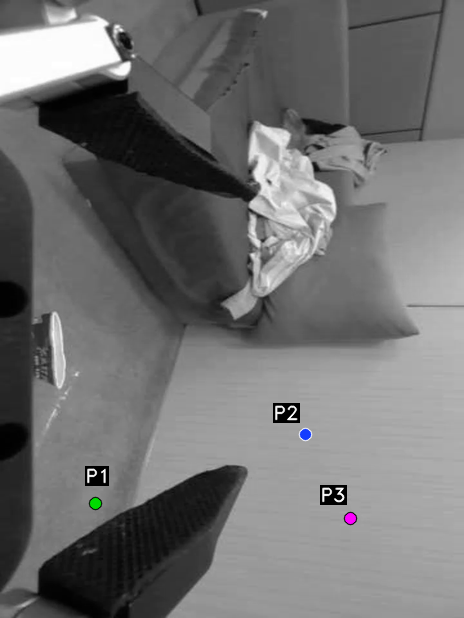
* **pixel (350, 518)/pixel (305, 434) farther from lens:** pixel (305, 434)
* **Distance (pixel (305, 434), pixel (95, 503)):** 19.7in
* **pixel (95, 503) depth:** 33.2in
